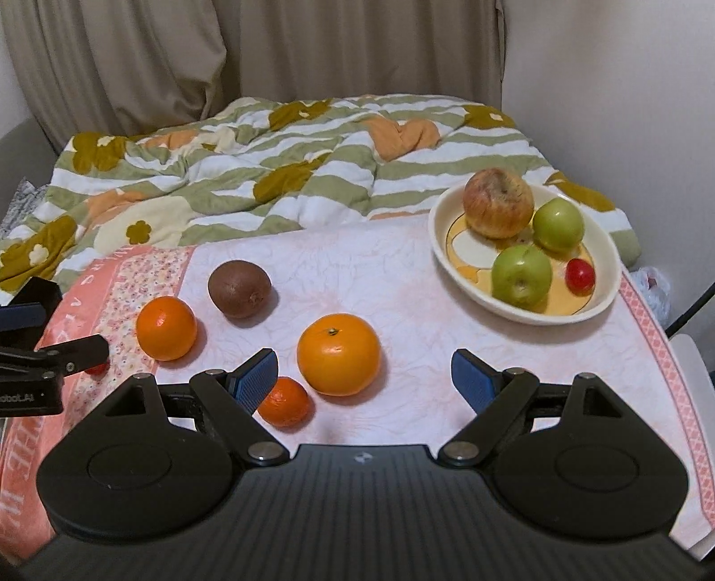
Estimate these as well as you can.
In this image, the depth of the small tangerine at pixel (285, 401) is roughly 20.1 cm.
The depth of the cream bowl at pixel (510, 309) is 23.0 cm.
As the crow flies, the large mandarin at pixel (166, 327) to the small tangerine at pixel (285, 401) is 12.1 cm.
Measured from the camera, the reddish apple at pixel (498, 208) is 28.0 cm away.
The z-distance from the camera to the brown kiwi at pixel (240, 288) is 26.2 cm.
